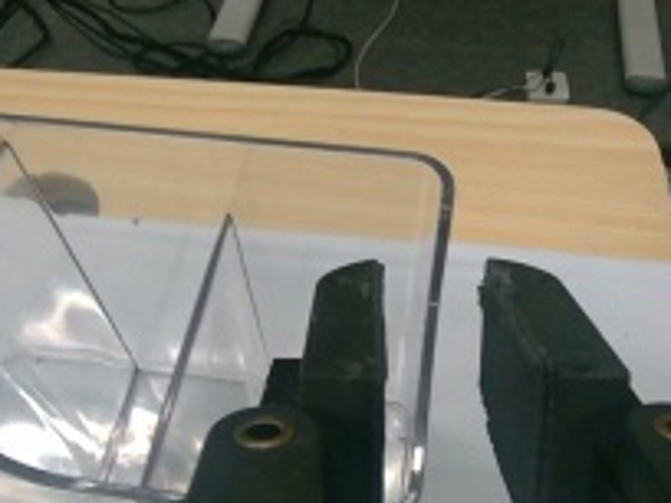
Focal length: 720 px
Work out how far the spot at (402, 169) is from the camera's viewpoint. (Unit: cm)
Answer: Depth: 12.6 cm.
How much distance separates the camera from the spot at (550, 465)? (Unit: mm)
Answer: It's 74 mm away.
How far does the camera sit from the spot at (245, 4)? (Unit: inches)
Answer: I'd say 53.5 in.
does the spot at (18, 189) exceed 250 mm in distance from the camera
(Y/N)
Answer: N
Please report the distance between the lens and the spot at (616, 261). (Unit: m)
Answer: Looks like 0.235 m.
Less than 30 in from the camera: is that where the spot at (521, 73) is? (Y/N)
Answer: N
